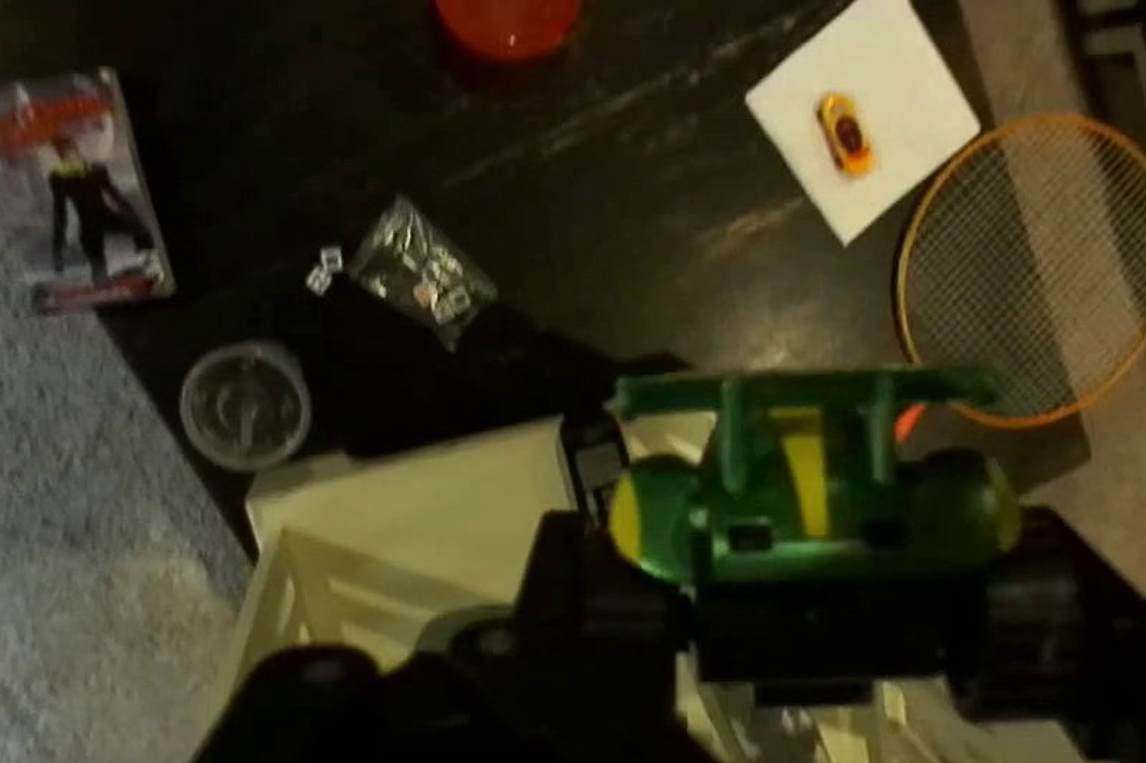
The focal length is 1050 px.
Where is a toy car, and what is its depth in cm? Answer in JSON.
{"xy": [853, 159], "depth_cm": 97.2}
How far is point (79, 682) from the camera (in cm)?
140.5
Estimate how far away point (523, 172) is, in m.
0.923
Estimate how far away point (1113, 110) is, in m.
1.397
